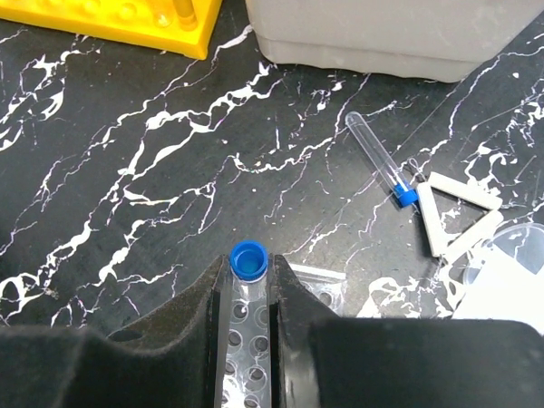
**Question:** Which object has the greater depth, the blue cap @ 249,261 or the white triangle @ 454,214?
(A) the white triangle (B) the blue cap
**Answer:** (A)

